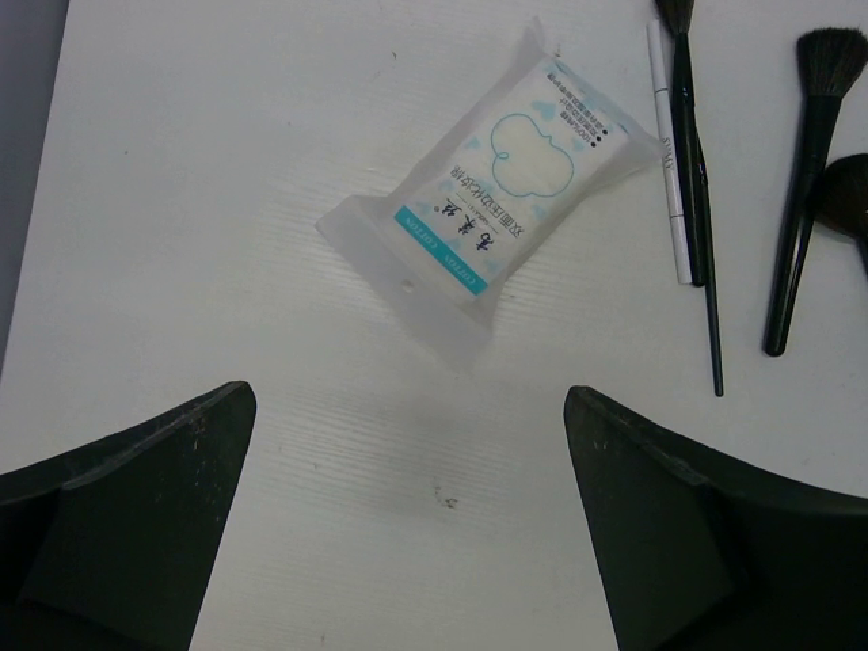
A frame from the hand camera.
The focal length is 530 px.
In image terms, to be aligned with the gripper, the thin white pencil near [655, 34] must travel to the left.
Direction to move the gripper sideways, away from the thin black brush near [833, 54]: left.
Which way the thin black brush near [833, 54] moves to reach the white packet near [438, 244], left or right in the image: left.
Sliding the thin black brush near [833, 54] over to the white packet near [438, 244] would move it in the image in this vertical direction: down.
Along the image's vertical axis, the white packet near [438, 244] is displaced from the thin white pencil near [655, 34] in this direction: down.
